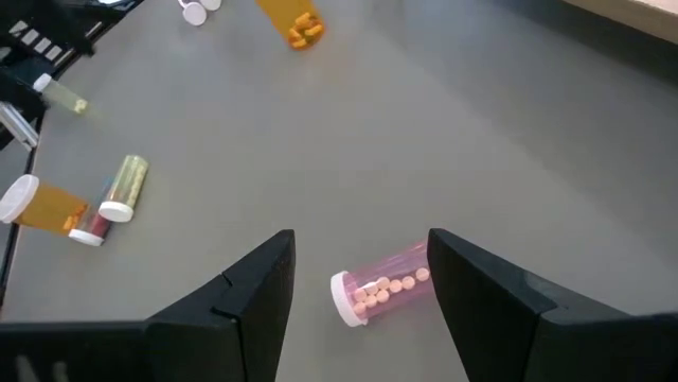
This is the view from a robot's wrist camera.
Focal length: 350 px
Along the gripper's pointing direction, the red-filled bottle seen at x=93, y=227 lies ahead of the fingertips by 7.7 inches.
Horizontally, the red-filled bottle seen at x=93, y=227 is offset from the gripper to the left.
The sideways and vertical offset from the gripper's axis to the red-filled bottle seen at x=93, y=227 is 9.6 inches to the left and 3.6 inches down.
